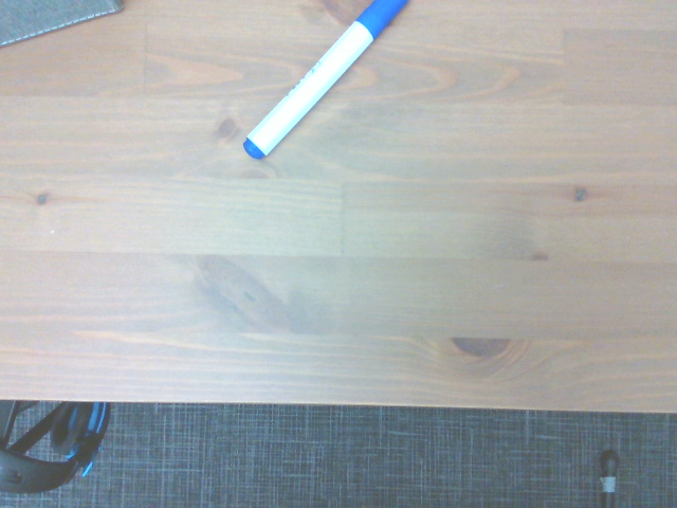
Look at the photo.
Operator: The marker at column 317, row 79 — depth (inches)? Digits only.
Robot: 14.5
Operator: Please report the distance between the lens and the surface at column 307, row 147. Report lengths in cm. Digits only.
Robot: 38.1
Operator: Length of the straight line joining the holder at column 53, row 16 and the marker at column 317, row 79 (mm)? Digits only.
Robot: 154
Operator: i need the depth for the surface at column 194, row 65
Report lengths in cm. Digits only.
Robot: 38.4
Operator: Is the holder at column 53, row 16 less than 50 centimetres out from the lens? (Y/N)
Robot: Y
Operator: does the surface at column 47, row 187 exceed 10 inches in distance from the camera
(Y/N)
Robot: Y
